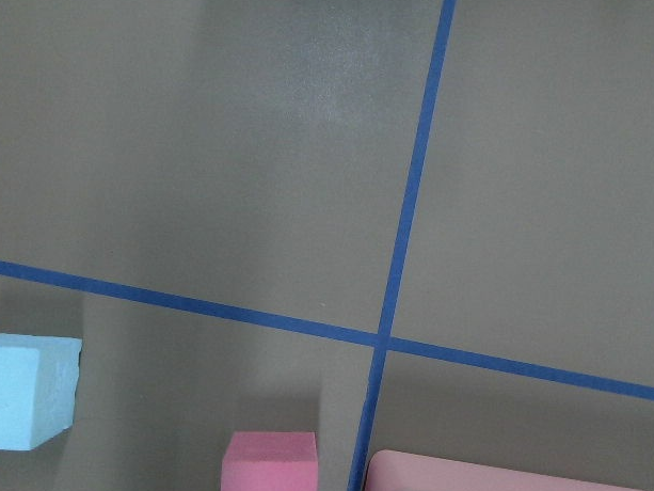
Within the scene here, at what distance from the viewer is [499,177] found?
0.389m

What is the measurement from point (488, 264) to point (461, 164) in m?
0.080

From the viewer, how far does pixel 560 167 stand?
1.288ft

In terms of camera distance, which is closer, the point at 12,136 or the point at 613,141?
the point at 12,136

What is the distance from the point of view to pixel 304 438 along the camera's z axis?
0.353 metres

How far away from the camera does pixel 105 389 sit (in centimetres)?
35.9

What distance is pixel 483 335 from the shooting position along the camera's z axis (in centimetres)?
38.1

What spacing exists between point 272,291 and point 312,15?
21.8 cm

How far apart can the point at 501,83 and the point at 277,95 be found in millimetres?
179

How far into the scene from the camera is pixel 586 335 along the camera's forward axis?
386mm

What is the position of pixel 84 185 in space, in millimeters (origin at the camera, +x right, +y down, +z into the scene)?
(-180, -45, 366)

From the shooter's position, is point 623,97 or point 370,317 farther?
point 623,97

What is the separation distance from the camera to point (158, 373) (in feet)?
1.189

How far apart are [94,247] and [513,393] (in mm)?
336

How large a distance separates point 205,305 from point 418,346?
6.48 inches

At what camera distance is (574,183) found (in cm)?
39.3

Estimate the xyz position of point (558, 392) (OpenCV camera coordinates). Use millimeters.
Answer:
(180, 114, 382)

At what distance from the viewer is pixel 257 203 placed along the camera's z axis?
1.228 feet

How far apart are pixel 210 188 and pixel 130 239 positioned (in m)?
0.070

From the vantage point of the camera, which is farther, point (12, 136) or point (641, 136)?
point (641, 136)

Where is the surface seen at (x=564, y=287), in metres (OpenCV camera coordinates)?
(0.187, 0.033, 0.387)
